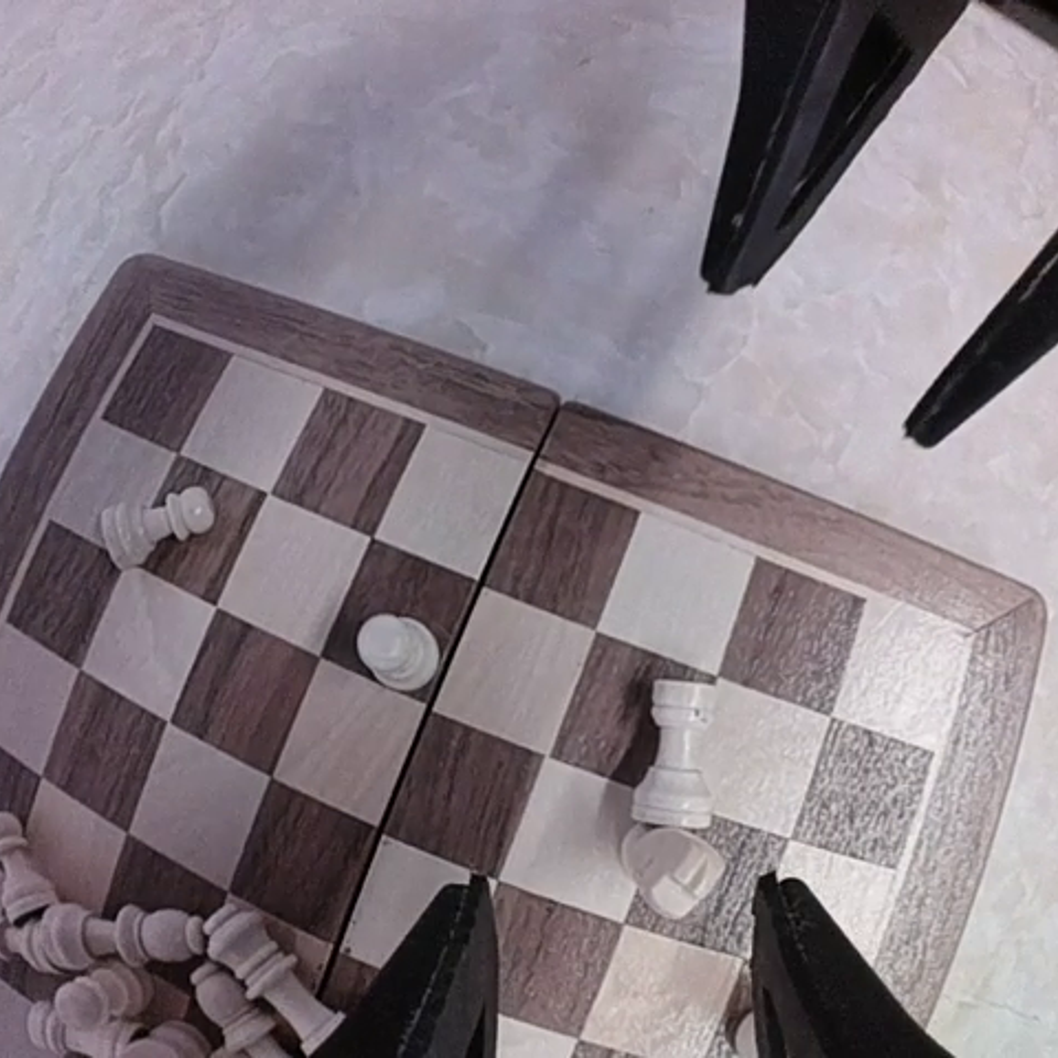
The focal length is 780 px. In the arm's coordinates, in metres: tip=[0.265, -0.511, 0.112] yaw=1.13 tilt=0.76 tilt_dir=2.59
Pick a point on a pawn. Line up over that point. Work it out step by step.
Pawn: pixel (133, 530)
Going straight down, the gripper lands at: (588, 856)
Error right in the image ≈ -0.108 m
Error up in the image ≈ 0.071 m
Image right, in the arm's axes = (cos(yaw), sin(yaw)) = (cos(1.13), sin(1.13)) = (0.427, 0.904)
Image up, in the arm's axes = (-sin(yaw), cos(yaw)) = (-0.904, 0.427)
Move = error right · image right + error up · image up = -0.108 · (0.427, 0.904) + 0.071 · (-0.904, 0.427) = (-0.110, -0.067) m
Goal = tip + move = (0.265, -0.511) + (-0.110, -0.067) = (0.155, -0.578) m
Distance to move = √((-0.110)² + (-0.067)²) = 0.129 m
Already lined up (within 0.02 m)? 0.129 ≥ 0.02, so no
